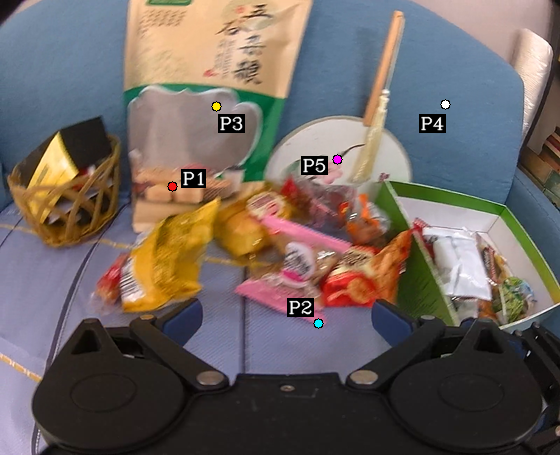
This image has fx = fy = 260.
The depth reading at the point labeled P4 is 27.5 centimeters.
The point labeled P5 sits 29.2 centimeters from the camera.
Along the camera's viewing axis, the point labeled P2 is 21.8 centimeters out.
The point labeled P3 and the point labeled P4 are 29.5 centimeters apart.
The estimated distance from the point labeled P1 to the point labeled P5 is 18.5 centimeters.
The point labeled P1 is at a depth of 22.0 centimeters.
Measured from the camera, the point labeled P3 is 20.1 centimeters away.
